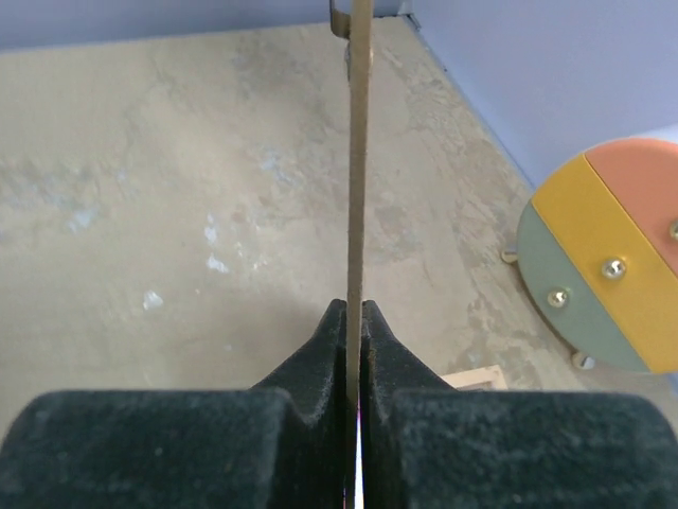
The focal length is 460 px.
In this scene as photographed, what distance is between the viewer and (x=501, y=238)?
1.964 ft

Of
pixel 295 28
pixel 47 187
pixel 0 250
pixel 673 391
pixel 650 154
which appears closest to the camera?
pixel 650 154

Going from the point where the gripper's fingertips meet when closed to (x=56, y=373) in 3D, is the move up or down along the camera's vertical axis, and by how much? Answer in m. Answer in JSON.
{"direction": "down", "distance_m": 0.082}

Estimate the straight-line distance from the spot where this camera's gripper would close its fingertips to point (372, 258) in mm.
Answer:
381

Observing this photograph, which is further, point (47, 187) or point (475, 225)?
point (475, 225)

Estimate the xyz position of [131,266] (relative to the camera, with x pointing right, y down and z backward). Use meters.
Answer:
(-0.199, 0.012, -0.449)

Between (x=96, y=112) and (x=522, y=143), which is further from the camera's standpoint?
(x=522, y=143)

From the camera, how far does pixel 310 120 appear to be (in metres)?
0.601

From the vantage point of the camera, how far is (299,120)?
595 millimetres

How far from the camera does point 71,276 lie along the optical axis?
0.430 metres

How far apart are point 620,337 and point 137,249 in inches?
19.53

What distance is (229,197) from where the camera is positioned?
0.514 metres

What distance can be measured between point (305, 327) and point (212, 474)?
0.441m

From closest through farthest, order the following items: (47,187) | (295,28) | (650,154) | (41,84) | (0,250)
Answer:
(650,154), (0,250), (47,187), (41,84), (295,28)

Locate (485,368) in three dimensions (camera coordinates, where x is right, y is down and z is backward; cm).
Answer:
(15.6, 12.1, -48.1)

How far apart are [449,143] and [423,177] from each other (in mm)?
86

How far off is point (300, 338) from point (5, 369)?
24.7 centimetres

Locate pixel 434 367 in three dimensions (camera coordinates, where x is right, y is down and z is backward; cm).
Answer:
(10.3, 12.1, -48.6)

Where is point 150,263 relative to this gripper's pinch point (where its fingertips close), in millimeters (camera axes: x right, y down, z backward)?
(-188, -9, -306)

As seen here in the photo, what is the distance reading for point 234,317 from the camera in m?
0.453

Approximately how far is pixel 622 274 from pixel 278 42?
52.8cm

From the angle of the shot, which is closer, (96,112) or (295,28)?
(96,112)

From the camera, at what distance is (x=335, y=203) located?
1.805ft

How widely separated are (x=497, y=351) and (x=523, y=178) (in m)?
0.293

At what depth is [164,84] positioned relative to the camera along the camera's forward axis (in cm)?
56.3

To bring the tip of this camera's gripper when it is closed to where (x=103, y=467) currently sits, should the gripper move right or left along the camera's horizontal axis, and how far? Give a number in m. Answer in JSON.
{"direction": "left", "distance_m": 0.021}

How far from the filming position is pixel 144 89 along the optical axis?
552 millimetres
